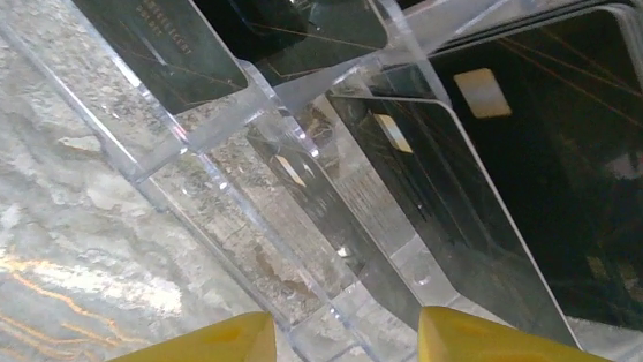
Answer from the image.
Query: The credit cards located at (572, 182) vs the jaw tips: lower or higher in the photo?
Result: The credit cards located at (572, 182) is higher in the photo.
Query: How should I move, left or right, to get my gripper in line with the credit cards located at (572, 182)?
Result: Looks like right.
